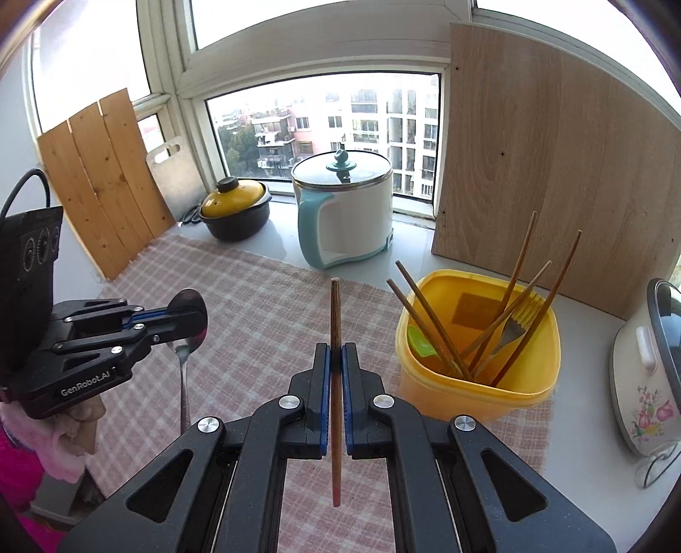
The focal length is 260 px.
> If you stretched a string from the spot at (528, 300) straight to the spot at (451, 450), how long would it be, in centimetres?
About 20.7 cm
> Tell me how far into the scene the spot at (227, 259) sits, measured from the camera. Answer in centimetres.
About 49.9 cm
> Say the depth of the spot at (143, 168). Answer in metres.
About 0.502 m
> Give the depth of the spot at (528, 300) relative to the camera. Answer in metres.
About 0.201 m
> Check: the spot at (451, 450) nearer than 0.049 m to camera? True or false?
False
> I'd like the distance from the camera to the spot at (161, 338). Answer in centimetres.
About 13.9 cm
